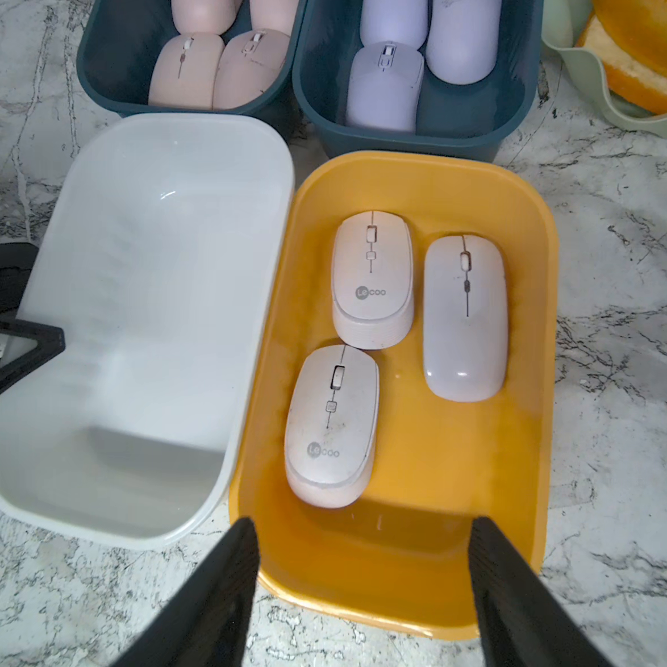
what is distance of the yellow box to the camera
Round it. 0.20 metres
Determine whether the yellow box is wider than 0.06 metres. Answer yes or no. Yes
